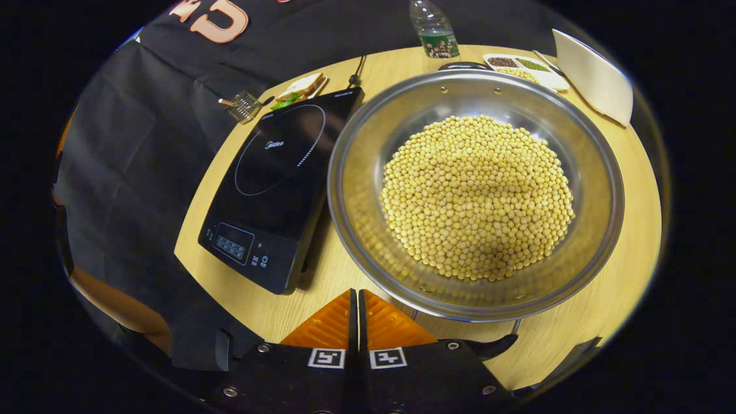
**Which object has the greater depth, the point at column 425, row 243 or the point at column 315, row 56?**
the point at column 315, row 56

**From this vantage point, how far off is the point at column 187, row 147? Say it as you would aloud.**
fifty-nine centimetres

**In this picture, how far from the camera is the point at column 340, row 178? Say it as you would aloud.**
nineteen centimetres

